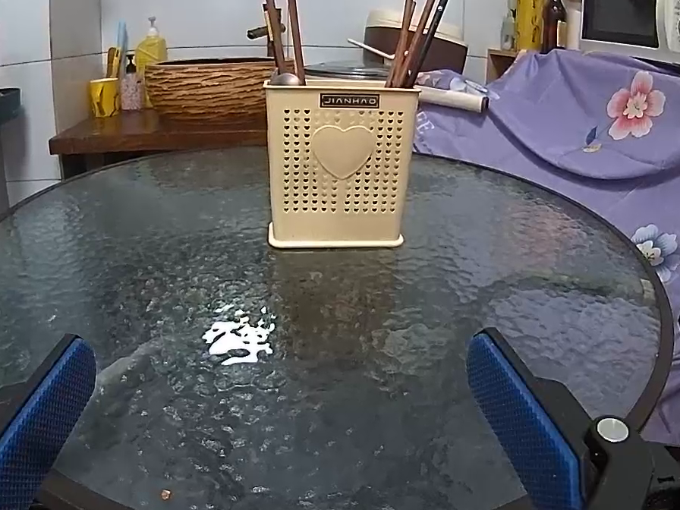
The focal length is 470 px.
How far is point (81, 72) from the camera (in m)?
1.174
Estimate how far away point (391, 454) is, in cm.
21.3
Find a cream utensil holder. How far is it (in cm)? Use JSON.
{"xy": [335, 171], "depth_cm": 42.4}
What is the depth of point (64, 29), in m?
1.037
